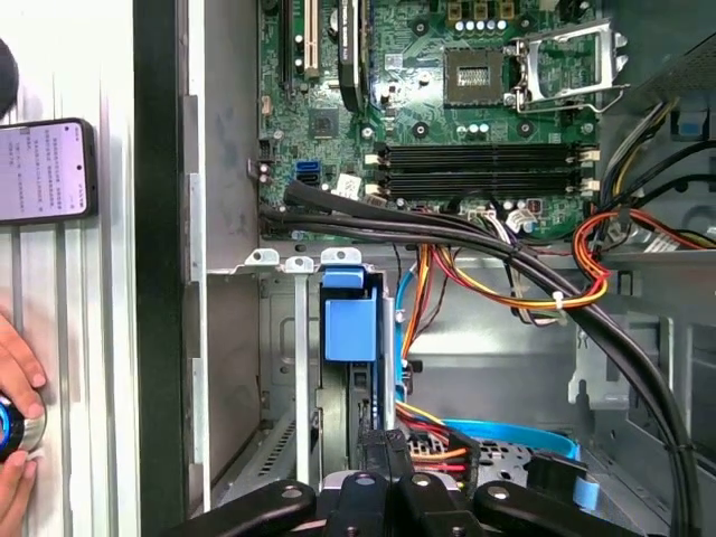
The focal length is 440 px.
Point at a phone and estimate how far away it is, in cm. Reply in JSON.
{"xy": [45, 168], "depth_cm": 34.9}
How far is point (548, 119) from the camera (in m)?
0.316
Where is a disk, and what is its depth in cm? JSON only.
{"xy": [345, 324], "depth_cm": 18.8}
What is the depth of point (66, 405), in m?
0.366
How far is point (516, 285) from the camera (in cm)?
27.0
